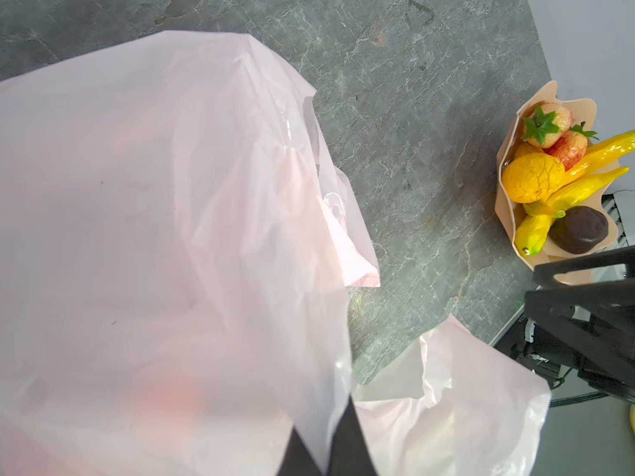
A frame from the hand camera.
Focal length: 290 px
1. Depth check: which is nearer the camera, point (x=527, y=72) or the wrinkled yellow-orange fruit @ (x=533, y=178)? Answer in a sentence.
From the camera's viewpoint, the closer of point (x=527, y=72) and the wrinkled yellow-orange fruit @ (x=533, y=178) is the wrinkled yellow-orange fruit @ (x=533, y=178).
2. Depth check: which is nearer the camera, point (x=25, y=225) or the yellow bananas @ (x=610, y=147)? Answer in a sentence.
From the camera's viewpoint, the closer of point (x=25, y=225) and the yellow bananas @ (x=610, y=147) is point (x=25, y=225).
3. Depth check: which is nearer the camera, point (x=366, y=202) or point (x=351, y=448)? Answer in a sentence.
From the camera's viewpoint, the closer of point (x=366, y=202) and point (x=351, y=448) is point (x=351, y=448).
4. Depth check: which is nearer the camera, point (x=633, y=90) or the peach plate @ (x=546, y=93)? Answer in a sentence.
From the camera's viewpoint, the closer of point (x=633, y=90) and the peach plate @ (x=546, y=93) is the peach plate @ (x=546, y=93).
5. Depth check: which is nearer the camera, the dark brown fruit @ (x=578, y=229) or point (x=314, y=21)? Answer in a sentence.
From the camera's viewpoint, the closer of the dark brown fruit @ (x=578, y=229) and point (x=314, y=21) is point (x=314, y=21).
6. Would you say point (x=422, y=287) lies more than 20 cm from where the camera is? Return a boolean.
True
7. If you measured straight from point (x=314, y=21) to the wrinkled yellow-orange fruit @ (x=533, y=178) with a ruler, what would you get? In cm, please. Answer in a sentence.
The distance of point (x=314, y=21) from the wrinkled yellow-orange fruit @ (x=533, y=178) is about 31.9 cm.
